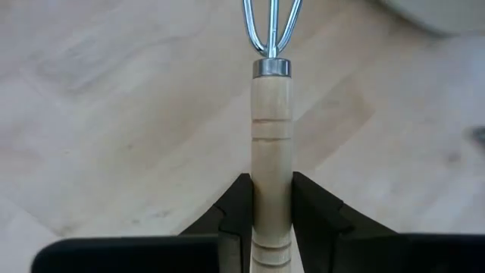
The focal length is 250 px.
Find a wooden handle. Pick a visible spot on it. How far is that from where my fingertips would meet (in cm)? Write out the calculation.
Where the fingertips would meet: at (267, 182), depth ≈ 11.0 cm
Wooden handle: at (271, 92), depth ≈ 8.6 cm
Ahead = object depth - fingertip depth = 8.6 - 11.0 = -2.4 cm
Right of the fingertips ≈ -0.1 cm
Down from the fingertips ≈ -3.5 cm
Distance = √(ahead² + right² + down²) = √((-2.4)² + (-0.1)² + (-3.5)²) = 4.2 cm
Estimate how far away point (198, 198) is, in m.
0.185
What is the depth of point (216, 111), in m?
0.179
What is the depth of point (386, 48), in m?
0.221
